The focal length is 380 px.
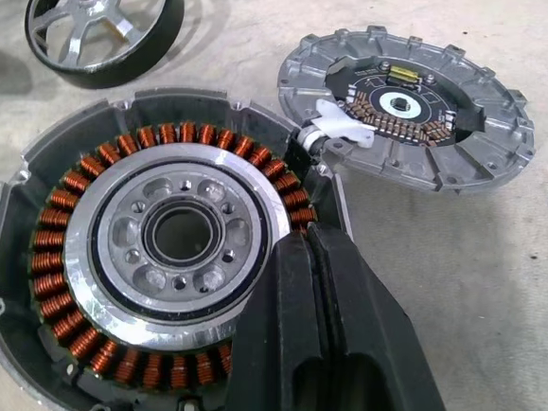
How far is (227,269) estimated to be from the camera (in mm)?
94

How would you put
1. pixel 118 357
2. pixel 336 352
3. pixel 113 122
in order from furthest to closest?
pixel 113 122 → pixel 118 357 → pixel 336 352

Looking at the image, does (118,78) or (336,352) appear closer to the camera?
(336,352)

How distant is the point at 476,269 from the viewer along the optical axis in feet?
0.36

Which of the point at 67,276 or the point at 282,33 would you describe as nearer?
the point at 67,276

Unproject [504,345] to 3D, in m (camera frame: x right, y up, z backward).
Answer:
(0.063, -0.038, -0.101)

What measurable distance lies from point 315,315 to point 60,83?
0.19 meters

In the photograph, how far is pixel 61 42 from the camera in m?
0.20

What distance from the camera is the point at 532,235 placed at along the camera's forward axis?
115 millimetres

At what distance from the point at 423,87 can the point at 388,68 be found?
0.02m

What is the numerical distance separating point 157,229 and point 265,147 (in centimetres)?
3.9

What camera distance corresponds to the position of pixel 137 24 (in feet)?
0.66

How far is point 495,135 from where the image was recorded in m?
0.12

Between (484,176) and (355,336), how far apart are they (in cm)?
8.2

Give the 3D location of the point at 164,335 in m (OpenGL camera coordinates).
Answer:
(-0.025, -0.030, -0.086)

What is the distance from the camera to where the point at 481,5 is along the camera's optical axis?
0.18 metres

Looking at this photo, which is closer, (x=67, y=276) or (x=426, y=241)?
(x=67, y=276)

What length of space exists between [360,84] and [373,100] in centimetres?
1.1

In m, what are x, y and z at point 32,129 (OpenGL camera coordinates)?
(-0.116, 0.037, -0.177)

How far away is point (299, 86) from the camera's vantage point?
5.08 inches

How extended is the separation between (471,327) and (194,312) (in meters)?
0.08

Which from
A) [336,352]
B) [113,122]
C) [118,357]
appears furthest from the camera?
[113,122]

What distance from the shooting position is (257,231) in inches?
3.80
